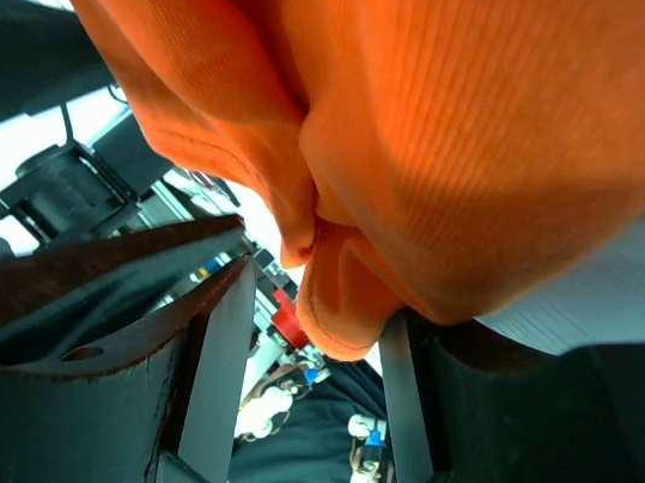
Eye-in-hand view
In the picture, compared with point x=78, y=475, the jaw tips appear higher.
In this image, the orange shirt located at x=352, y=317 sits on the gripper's right.
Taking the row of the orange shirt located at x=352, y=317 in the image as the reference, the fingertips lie above it.
